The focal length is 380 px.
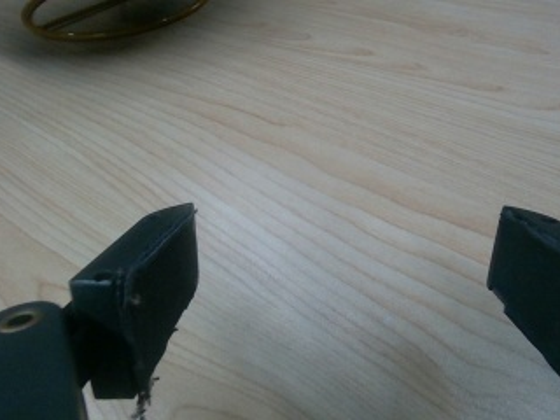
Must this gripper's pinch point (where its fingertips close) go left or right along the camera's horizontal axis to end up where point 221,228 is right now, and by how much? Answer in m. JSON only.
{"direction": "left", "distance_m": 0.040}

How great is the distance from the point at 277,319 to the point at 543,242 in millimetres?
85

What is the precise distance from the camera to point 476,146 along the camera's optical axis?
0.589 ft

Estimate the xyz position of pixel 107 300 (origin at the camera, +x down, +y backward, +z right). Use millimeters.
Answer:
(15, -64, -28)

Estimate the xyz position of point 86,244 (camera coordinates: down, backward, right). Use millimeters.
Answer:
(14, -161, -79)

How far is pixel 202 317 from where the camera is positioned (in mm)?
134

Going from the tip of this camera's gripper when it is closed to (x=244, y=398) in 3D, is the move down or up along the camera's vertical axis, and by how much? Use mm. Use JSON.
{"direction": "down", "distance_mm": 50}

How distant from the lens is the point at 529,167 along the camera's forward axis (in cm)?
16.7

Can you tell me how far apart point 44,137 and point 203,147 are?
0.091 metres

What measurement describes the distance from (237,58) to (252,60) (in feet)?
0.037

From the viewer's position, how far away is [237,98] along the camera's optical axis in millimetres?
226

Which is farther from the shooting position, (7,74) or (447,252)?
(7,74)

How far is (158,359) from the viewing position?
0.248ft

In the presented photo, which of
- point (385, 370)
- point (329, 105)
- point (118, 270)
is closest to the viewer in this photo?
point (118, 270)

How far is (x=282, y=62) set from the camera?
0.250m

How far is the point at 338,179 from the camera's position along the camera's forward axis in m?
0.173

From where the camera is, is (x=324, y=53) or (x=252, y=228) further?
(x=324, y=53)

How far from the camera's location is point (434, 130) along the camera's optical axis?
0.191 m

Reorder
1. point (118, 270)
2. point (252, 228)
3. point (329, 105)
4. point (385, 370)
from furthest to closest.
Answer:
point (329, 105) > point (252, 228) > point (385, 370) > point (118, 270)

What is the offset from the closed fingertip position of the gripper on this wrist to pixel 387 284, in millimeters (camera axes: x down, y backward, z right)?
(20, -24, 22)

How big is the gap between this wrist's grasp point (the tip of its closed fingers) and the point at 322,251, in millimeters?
37

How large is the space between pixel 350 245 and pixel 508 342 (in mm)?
62

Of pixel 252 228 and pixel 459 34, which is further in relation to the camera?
pixel 459 34

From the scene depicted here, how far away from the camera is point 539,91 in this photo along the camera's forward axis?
0.675 ft

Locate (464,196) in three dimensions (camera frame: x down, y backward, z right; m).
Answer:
(-0.006, -0.159, 0.080)

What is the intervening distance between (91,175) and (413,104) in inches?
6.76

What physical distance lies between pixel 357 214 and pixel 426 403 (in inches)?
2.95
